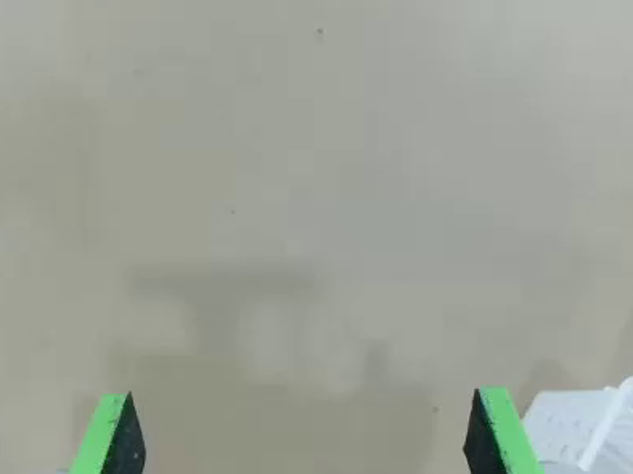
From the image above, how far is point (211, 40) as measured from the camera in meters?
0.260

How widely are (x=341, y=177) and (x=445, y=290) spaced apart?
0.070m

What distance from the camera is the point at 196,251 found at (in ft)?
0.806

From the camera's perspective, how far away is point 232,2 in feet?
0.868

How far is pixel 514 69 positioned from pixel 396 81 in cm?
6.9

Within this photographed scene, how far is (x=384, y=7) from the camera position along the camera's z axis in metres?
0.279

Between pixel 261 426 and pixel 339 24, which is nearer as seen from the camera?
pixel 261 426

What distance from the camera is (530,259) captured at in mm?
275

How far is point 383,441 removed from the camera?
0.818 feet

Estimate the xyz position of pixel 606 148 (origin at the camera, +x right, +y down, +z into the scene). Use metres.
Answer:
(0.160, -0.049, 0.294)

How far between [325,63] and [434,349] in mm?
143

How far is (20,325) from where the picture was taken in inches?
8.94

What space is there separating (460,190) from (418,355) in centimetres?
8.0

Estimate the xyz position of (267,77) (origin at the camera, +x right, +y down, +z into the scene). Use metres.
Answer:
(-0.023, -0.073, 0.262)

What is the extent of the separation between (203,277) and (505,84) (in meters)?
0.180

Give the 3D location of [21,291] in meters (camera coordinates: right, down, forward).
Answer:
(-0.127, 0.023, 0.229)

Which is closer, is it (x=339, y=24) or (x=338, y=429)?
(x=338, y=429)

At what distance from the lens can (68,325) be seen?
0.231 meters

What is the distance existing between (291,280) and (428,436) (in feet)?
0.312

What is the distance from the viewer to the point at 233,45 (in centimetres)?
26.1

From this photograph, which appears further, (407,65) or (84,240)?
(407,65)
